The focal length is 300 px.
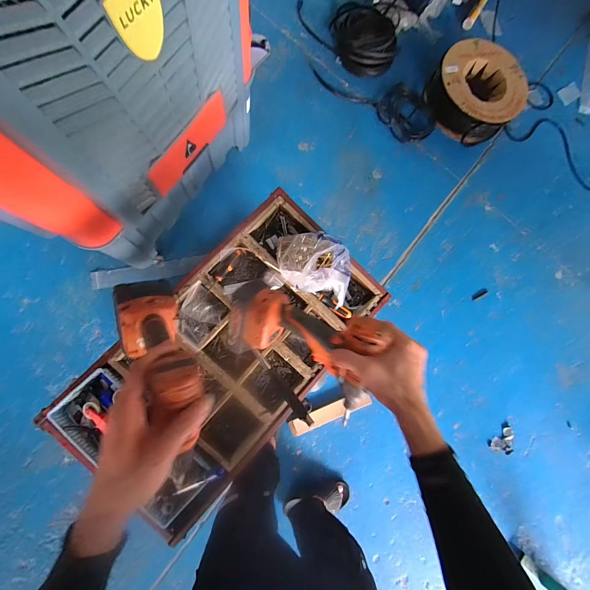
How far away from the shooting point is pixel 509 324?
4.714 ft

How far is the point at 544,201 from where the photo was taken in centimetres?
152.4

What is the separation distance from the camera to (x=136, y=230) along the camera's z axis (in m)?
0.936

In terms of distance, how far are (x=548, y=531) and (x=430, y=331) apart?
3.202ft

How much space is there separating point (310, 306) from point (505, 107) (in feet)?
5.026

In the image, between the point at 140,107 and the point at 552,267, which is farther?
the point at 552,267

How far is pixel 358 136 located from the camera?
4.810ft

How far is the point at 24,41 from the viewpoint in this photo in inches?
15.55

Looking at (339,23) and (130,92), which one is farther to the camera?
(339,23)

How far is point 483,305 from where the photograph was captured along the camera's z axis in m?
1.431

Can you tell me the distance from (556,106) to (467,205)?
77.4 centimetres

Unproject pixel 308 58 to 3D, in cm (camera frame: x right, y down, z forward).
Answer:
(6.7, -118.9, 151.2)

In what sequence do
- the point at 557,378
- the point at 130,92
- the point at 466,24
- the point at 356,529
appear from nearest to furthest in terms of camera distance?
the point at 130,92 < the point at 356,529 < the point at 557,378 < the point at 466,24

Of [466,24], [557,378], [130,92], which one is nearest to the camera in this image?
[130,92]

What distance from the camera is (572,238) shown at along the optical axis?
1.472 meters

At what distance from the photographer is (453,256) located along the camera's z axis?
139.8 cm

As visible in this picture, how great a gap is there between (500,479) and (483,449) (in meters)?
0.135

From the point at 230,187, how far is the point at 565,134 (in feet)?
5.694

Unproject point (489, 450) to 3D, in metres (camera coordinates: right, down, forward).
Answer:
(0.871, 0.695, 1.327)

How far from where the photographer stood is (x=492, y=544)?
0.308 meters

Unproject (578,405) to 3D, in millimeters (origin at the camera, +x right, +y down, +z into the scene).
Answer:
(1329, 521, 1388)

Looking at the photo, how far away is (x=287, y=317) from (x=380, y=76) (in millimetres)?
1625
